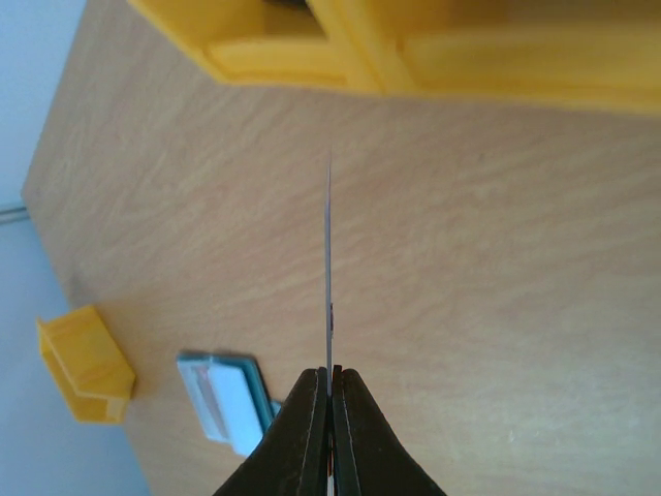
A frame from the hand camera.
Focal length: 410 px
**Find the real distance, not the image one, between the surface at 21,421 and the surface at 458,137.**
91.3 cm

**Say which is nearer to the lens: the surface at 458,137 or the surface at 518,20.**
The surface at 518,20

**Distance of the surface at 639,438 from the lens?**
17.2 cm

